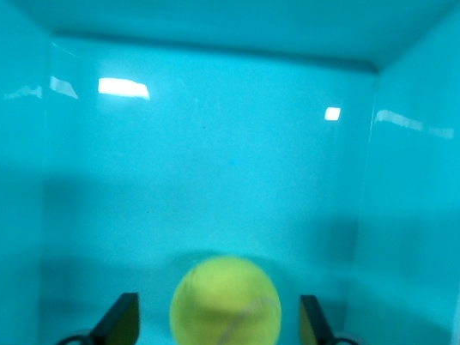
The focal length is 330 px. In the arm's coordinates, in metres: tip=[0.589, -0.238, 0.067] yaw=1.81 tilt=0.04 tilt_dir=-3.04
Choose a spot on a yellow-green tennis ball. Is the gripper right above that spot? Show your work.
Yellow-green tennis ball: at (225, 307)
Where the gripper would land: (224, 280)
Gap right in the picture ≈ 0.001 m
Gap up in the picture ≈ -0.014 m
Picture right, in the arm's axes = (cos(yaw), sin(yaw)) = (cos(1.81), sin(1.81)) = (-0.237, 0.972)
Picture up, in the arm's axes = (-sin(yaw), cos(yaw)) = (-0.972, -0.237)
Move = gap right × picture right + gap up × picture up = 0.001 × (-0.237, 0.972) + (-0.014) × (-0.972, -0.237) = (0.013, 0.004) m
Goal = tip + move = (0.589, -0.238) + (0.013, 0.004) = (0.602, -0.234) m
Distance to move = √(0.013² + 0.004²) = 0.014 m
Lined up (within 0.02 m)? 0.014 < 0.02, so yes
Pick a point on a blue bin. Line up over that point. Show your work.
Blue bin: at (299, 127)
Where the gripper would land: (224, 280)
Gap right in the picture ≈ 0.050 m
Gap up in the picture ≈ 0.094 m
Picture right, in the arm's axes = (cos(yaw), sin(yaw)) = (cos(1.81), sin(1.81)) = (-0.237, 0.972)
Picture up, in the arm's axes = (-sin(yaw), cos(yaw)) = (-0.972, -0.237)
Move = gap right × picture right + gap up × picture up = 0.050 × (-0.237, 0.972) + 0.094 × (-0.972, -0.237) = (-0.103, 0.026) m
Goal = tip + move = (0.589, -0.238) + (-0.103, 0.026) = (0.486, -0.212) m
Distance to move = √((-0.103)² + 0.026²) = 0.106 m
Already lined up (within 0.02 m)? 0.106 ≥ 0.02, so no
